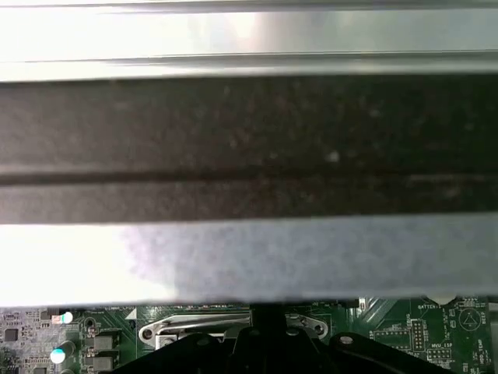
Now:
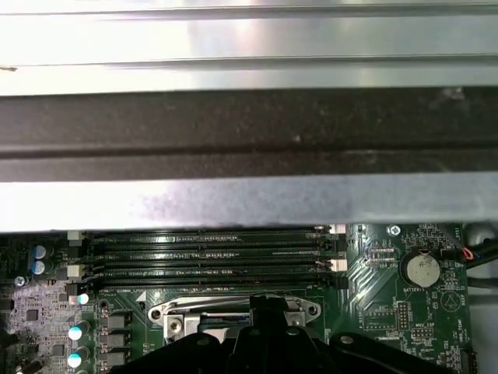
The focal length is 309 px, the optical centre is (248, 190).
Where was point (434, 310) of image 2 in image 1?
[452, 329]
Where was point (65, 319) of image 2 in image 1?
[48, 339]
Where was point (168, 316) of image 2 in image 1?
[160, 336]
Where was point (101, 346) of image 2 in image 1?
[87, 369]
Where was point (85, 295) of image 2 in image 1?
[70, 314]
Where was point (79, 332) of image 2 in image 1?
[63, 354]
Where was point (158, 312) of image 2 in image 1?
[149, 332]
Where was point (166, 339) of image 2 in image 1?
hidden
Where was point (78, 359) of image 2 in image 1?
out of view
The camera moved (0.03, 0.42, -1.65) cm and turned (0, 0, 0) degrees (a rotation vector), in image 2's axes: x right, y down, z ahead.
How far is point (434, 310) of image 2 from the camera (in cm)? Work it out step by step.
In image 1: (452, 329)
Lens distortion: small
Corrected for the turn = (452, 329) rotated by (0, 0, 0) degrees = (452, 329)
Shift in y = 329 − 310 = 19 px
Pixels from centre = 329 − 190 = 139 px
Depth = (focal length × move down − pixels from centre × move ahead) ÷ shift = (309 × 0.42 − 139 × (-1.65)) ÷ 19 = (129.78 − (-229.35)) ÷ 19 = 359.13 ÷ 19 = 18.9 cm
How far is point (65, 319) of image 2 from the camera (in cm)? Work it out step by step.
In image 1: (48, 339)
Lens distortion: small
Corrected for the turn = (48, 339) rotated by (0, 0, 0) degrees = (48, 339)
Shift in y = 339 − 319 = 20 px
Pixels from centre = 339 − 190 = 149 px
Depth = (focal length × move down − pixels from centre × move ahead) ÷ shift = (309 × 0.42 − 149 × (-1.65)) ÷ 20 = (129.78 − (-245.85)) ÷ 20 = 375.63 ÷ 20 = 18.8 cm
